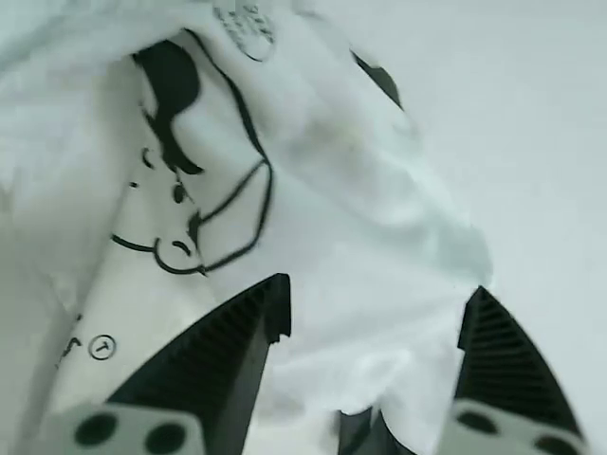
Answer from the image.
1. Measure how far the spot at pixel x=580, y=125 and the spot at pixel x=81, y=356 are from each other. Answer in m. Reply in plain English.
Roughly 0.31m.
2. Estimate the distance from the camera to the spot at pixel x=81, y=356. Answer in m. Reply in plain English.
0.21m from the camera.
3. Does the spot at pixel x=156, y=342 appear closer to the camera than the spot at pixel x=580, y=125 in this picture? Reply YES or NO.
YES.
